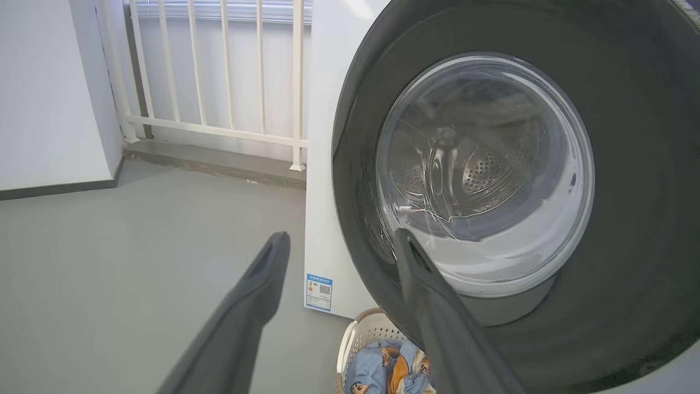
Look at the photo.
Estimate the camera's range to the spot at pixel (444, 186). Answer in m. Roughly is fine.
About 0.52 m.
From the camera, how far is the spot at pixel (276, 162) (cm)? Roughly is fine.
About 150 cm.
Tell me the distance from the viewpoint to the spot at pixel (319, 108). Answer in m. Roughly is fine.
About 0.48 m.
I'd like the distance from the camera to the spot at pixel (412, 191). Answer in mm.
About 533 mm.
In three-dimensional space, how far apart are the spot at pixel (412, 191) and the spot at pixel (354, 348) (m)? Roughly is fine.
About 0.32 m.
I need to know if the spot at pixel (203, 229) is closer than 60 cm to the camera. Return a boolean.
False
